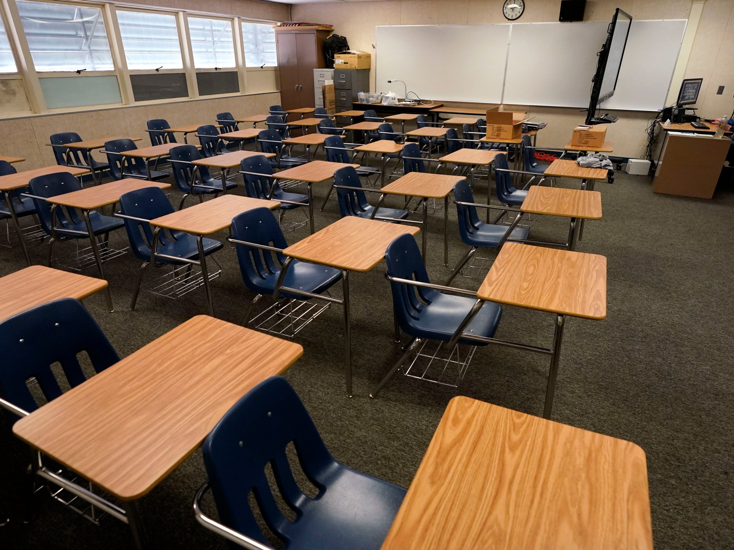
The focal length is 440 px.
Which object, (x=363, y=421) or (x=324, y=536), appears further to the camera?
(x=363, y=421)

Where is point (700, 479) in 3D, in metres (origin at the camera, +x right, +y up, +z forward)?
(1.51, -0.93, 1.96)

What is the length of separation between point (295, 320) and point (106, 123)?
19.2 ft

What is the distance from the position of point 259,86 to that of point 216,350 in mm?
9814

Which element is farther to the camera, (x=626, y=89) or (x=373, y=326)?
(x=626, y=89)

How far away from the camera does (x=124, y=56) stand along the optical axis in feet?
23.6

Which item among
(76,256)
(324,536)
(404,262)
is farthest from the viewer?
(76,256)

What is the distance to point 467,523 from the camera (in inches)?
37.6

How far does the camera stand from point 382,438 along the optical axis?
2196 millimetres

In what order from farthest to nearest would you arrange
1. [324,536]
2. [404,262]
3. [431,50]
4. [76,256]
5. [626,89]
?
[431,50] > [626,89] > [76,256] > [404,262] > [324,536]

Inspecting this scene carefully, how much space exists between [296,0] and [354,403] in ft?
31.9

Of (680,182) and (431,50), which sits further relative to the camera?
(431,50)

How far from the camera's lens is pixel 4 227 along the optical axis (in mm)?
5065

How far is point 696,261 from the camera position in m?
4.12

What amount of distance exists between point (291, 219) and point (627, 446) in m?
4.56

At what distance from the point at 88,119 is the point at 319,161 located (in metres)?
4.39

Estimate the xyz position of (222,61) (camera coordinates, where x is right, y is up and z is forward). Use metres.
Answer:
(-2.96, 4.41, 9.15)

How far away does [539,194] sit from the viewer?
342 cm

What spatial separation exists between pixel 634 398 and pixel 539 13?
7912 mm

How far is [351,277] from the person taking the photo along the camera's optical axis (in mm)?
3849

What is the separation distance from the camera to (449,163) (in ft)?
16.3

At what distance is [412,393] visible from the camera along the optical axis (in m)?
2.50

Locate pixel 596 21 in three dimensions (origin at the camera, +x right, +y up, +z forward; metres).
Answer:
(3.99, 4.39, 7.57)
